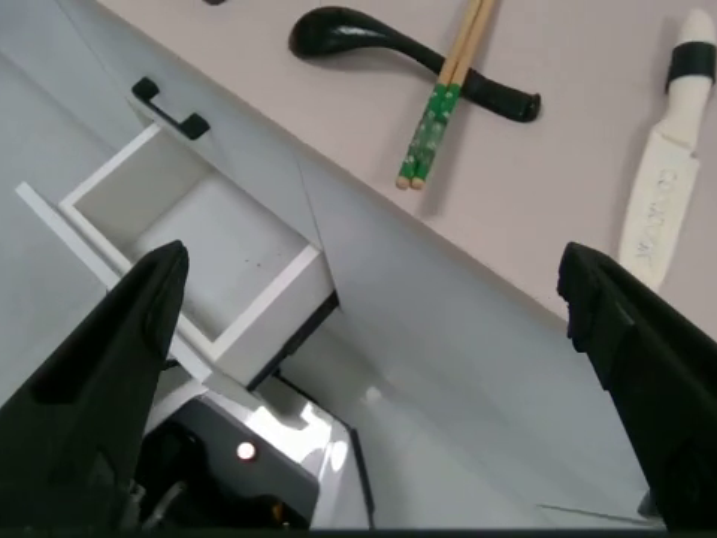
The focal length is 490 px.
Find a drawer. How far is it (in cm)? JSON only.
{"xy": [157, 199], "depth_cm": 74.5}
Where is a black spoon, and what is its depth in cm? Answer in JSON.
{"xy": [333, 30], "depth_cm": 27.7}
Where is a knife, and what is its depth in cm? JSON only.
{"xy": [662, 189], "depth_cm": 22.3}
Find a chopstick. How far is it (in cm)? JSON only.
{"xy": [445, 73], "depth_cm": 25.7}
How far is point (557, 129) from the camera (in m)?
0.252
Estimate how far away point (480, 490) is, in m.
0.885
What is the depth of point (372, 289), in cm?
48.8
